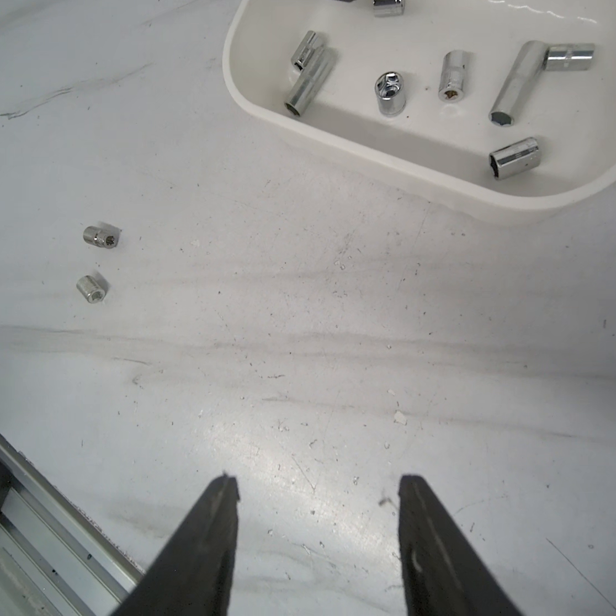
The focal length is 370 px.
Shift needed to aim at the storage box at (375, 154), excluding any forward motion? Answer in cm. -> right by 2.9 cm; up by 5.7 cm
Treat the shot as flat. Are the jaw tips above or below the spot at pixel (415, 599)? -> above
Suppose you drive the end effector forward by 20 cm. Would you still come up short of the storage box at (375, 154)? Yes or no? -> no
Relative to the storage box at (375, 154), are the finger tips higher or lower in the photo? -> lower
